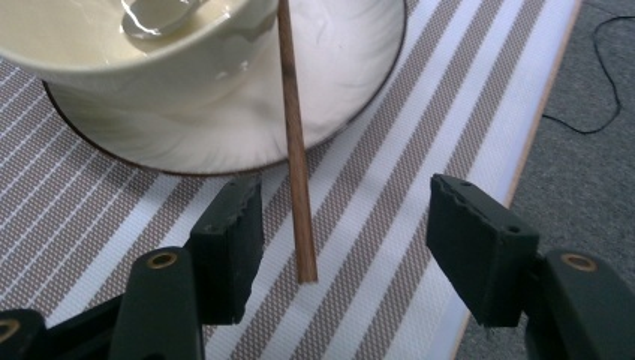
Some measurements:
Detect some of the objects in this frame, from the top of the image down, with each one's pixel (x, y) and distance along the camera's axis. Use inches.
- white ceramic bowl: [81, 47], 6.1 in
- white plate: [345, 50], 7.0 in
- striped placemat: [468, 89], 7.1 in

